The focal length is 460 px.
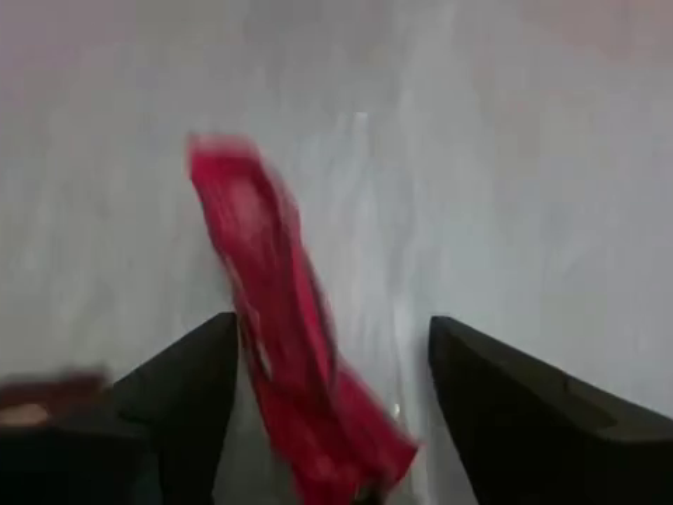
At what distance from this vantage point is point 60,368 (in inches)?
4.40

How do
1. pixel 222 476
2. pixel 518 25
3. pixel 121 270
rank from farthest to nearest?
pixel 518 25, pixel 121 270, pixel 222 476

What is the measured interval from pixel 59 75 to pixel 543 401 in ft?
0.580

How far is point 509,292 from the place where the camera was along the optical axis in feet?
0.406

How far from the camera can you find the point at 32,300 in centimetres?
11.9

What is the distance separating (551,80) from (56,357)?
0.564 feet

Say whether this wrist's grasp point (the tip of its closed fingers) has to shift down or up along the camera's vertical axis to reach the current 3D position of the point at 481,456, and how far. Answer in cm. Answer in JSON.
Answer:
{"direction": "down", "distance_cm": 1.8}

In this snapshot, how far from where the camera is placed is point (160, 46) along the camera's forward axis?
15.9 cm

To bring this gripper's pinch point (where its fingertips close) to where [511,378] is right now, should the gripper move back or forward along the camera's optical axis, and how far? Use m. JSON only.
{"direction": "back", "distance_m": 0.033}

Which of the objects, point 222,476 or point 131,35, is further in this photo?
point 131,35

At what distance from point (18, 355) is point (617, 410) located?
13.2 centimetres

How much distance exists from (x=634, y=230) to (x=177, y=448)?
0.130 meters

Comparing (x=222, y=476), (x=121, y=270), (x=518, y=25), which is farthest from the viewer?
(x=518, y=25)

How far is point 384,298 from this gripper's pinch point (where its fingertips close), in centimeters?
1.9

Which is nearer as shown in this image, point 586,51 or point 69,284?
point 69,284

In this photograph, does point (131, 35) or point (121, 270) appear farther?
point (131, 35)

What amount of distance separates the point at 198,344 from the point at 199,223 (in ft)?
0.182

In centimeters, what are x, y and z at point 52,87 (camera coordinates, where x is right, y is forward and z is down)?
(-10.1, 15.1, -5.8)

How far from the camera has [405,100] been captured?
0.150 meters

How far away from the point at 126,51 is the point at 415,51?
10.4 cm

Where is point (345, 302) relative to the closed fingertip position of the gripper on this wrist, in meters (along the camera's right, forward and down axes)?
(0.002, 0.012, -0.006)

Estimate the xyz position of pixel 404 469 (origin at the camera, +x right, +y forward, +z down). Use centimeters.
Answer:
(1.3, 9.1, 4.3)

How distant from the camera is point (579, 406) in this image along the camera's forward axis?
68 mm

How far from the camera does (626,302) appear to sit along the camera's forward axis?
12.4 centimetres

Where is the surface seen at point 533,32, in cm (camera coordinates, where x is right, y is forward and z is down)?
(6.8, 16.4, -7.6)

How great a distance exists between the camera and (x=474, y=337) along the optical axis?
0.314ft

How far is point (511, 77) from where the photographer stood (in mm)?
155
